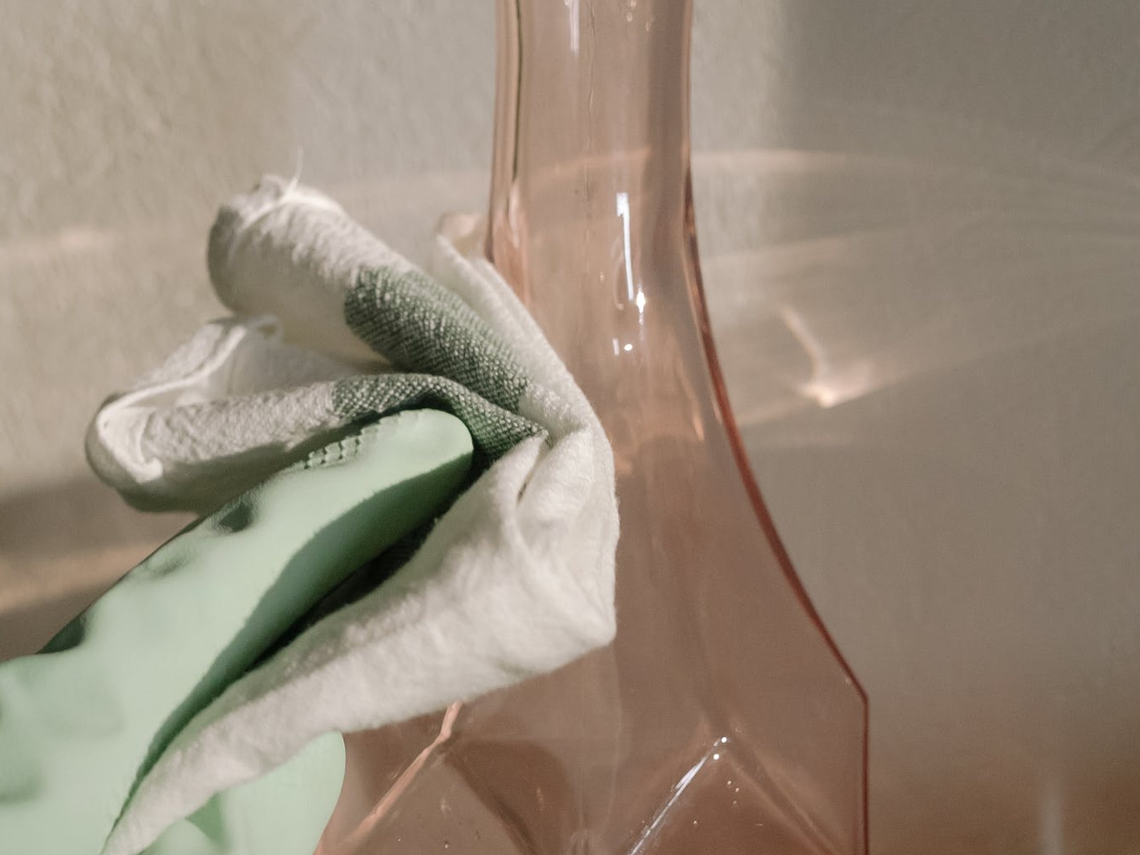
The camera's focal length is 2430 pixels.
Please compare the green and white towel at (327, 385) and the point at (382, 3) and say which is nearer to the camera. The green and white towel at (327, 385).
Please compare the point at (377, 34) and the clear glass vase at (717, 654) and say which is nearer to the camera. The clear glass vase at (717, 654).
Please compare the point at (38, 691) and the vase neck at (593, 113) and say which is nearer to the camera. The point at (38, 691).
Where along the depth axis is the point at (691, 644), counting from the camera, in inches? About 17.1 inches.
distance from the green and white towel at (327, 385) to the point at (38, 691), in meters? About 0.074 meters.
